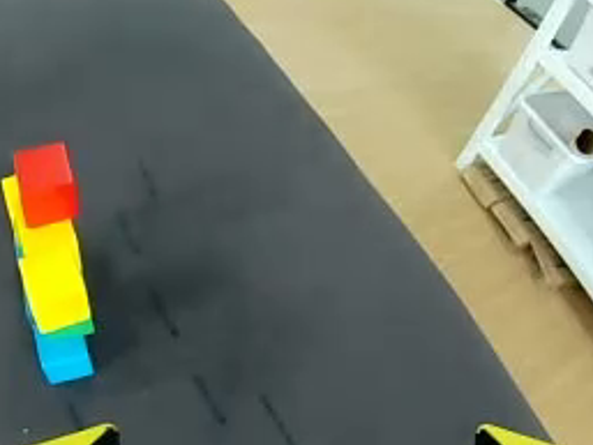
the depth at the point at 245,174? In m, please. Number only.

0.416

Estimate the camera's range to the point at 301,319. In m, please. Number only.

0.341

what depth is the point at 534,63 at
In m, please. Number only.

1.273

